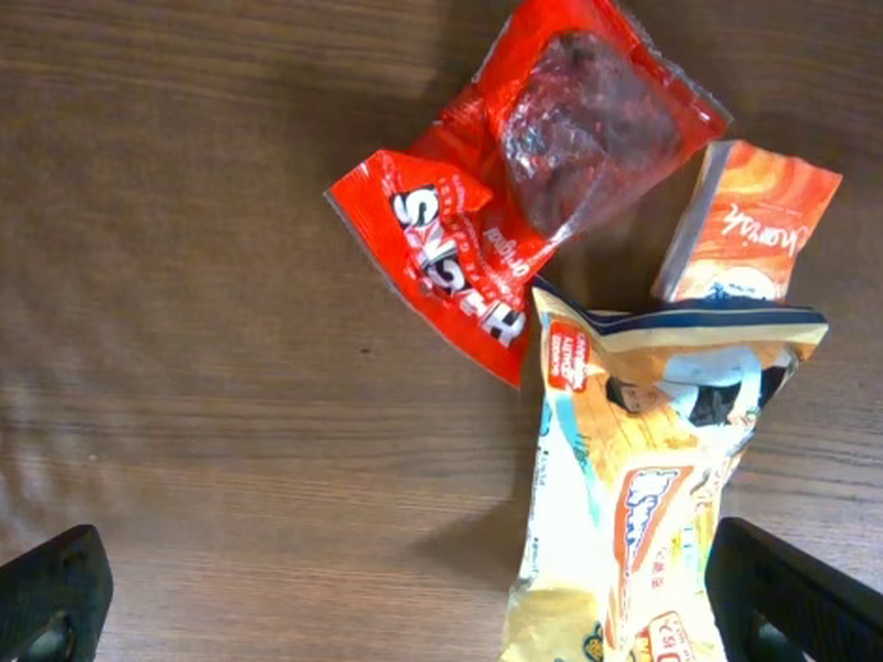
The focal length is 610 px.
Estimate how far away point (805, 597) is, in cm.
7.3
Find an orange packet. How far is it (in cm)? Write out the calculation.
Pixel: (763, 194)
Edges: (722, 297), (778, 155)
Size in pixels = √((778 − 722)² + (297 − 155)²) = 153 px
Real size ≈ 6.2 cm
Depth = focal length × real size ÷ size in pixels = 610 × 6.2 ÷ 153 = 24.7 cm
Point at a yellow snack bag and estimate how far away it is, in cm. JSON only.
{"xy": [664, 378], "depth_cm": 24.7}
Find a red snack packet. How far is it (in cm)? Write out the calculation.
Pixel: (581, 119)
Edges: (408, 303), (655, 50)
Size in pixels = √((655 − 408)² + (303 − 50)²) = 354 px
Real size ≈ 14.1 cm
Depth = focal length × real size ÷ size in pixels = 610 × 14.1 ÷ 354 = 24.3 cm
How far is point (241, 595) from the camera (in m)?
0.318
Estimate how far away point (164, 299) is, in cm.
28.8
